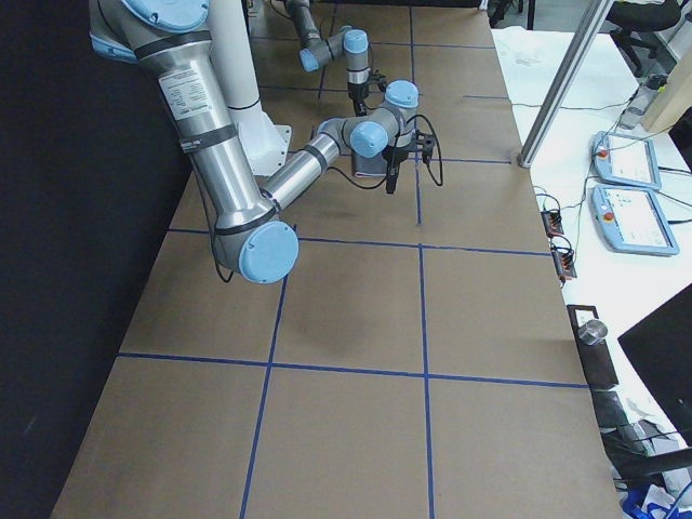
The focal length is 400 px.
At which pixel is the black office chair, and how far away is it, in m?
(634, 25), 3.058 m
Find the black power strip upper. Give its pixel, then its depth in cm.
(551, 218), 138.0 cm
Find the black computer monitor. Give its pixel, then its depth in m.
(660, 345), 0.883 m
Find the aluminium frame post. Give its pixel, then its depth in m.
(556, 104), 1.215 m
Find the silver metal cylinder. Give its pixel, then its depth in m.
(594, 332), 1.093 m
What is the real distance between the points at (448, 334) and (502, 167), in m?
0.712
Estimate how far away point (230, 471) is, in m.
0.887
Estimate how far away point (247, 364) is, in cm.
102.3
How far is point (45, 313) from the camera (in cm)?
88.6
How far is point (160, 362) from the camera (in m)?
1.029
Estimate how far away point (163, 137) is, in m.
1.380
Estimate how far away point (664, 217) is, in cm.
141.3
